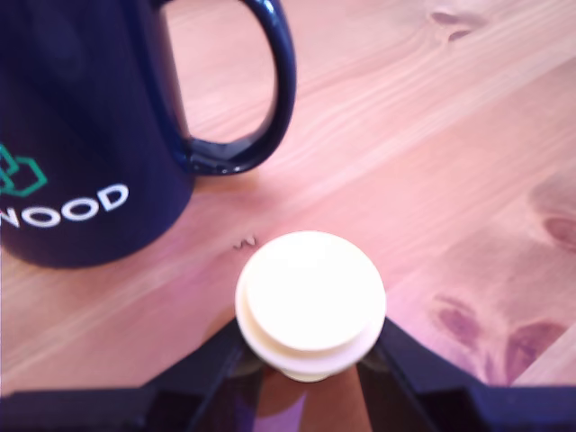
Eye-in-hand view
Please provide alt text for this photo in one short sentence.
A pale, round-topped object sits between dark gripper fingers near a navy mug on a wooden surface.
Find the depth of the cream capsule seen at (310, 302).
around 9.8cm
What distance is there between the desk seen at (469, 134) and the point at (285, 406)?
around 14.6cm
The cream capsule seen at (310, 302) and the coffee cup seen at (82, 134): distance?
around 6.9cm
Distance of the point at (165, 203) relative to the point at (395, 187)?
around 9.4cm
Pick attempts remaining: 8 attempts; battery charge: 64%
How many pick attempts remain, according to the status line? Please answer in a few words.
8 attempts remain.
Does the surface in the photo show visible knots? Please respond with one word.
Yes
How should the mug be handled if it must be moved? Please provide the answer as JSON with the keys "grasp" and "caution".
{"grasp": "Hold it securely by the handle.", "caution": "Keep it upright, as its contents cannot be seen."}
